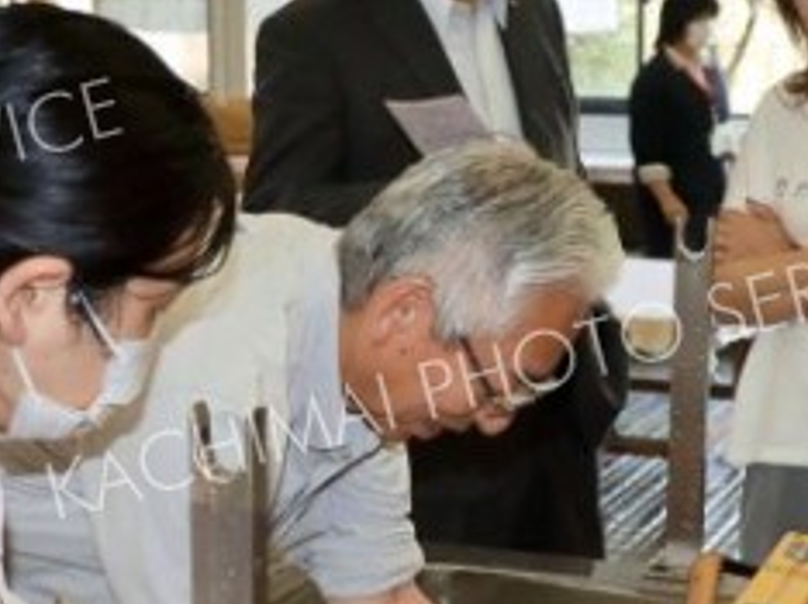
[request] Camera-to-white face mask at pixel (105, 402) range in feet?
[reply] 6.5
